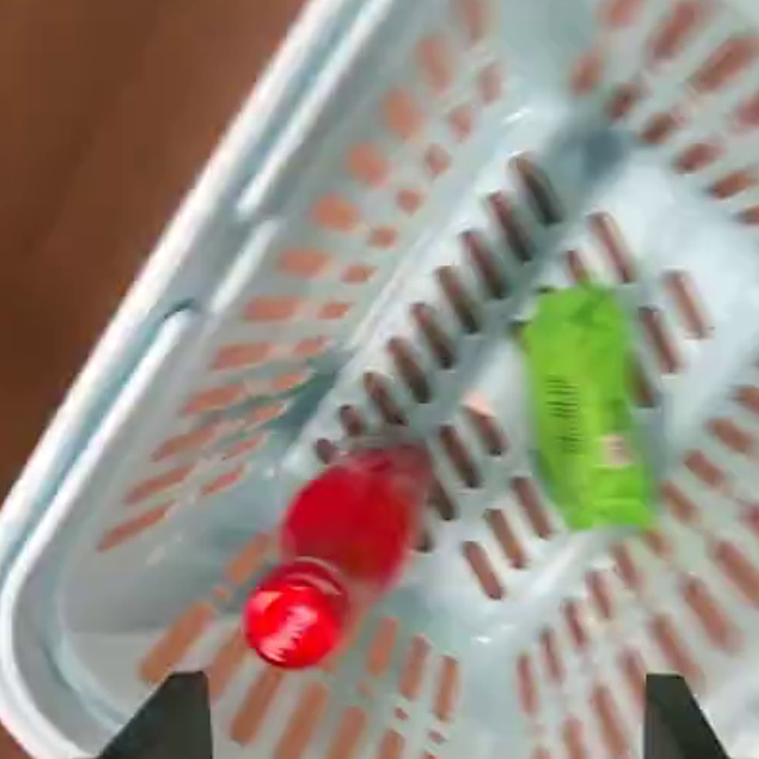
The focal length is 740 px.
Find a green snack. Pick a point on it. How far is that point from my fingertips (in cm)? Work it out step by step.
Where the fingertips would meet: pixel (432, 681), depth ≈ 15.6 cm
Green snack: pixel (578, 341), depth ≈ 32.5 cm
Forward = object depth − fingertip depth = 32.5 − 15.6 = 16.9 cm
Right of the fingertips ≈ 5.5 cm
Down from the fingertips ≈ -9.0 cm
Total distance = √(forward² + right² + down²) = √(16.9² + 5.5² + (-9.0)²) = 19.9 cm
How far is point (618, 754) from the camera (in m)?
0.27
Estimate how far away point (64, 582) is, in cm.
23.5
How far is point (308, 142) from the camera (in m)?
0.20
